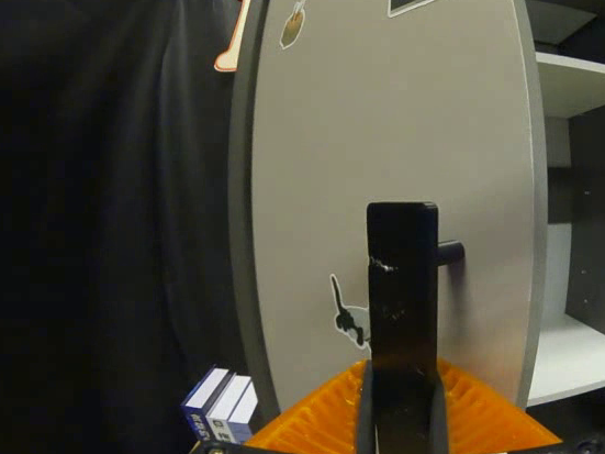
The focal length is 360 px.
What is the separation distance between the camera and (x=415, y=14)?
0.132 metres

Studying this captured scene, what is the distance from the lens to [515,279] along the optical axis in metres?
0.107

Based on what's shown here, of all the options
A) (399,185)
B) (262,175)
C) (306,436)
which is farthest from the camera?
(262,175)

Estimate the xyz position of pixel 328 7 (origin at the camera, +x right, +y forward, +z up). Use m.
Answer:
(0.007, 0.195, 0.167)

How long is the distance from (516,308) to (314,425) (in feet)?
0.275

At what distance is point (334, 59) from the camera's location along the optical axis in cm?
19.0

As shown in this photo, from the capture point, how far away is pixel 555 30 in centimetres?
39.5

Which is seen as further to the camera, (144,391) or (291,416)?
(144,391)

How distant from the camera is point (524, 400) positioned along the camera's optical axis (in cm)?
10.5

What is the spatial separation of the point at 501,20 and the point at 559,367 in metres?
0.482

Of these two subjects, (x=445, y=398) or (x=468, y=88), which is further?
(x=468, y=88)

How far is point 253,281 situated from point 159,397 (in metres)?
0.608

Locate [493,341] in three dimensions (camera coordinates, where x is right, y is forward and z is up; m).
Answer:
(0.071, 0.115, -0.052)

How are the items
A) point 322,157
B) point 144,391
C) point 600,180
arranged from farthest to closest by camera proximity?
point 144,391 → point 600,180 → point 322,157

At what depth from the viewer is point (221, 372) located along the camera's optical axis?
0.572 metres

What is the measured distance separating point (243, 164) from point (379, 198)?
0.547 feet

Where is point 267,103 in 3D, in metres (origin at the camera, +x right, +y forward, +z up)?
(-0.033, 0.271, 0.112)

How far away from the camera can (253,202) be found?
297 mm

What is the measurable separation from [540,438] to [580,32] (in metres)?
0.668

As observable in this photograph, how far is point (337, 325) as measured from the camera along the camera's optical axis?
0.207m

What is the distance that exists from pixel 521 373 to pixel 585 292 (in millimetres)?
543

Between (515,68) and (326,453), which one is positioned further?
(515,68)

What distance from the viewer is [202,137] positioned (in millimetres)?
755
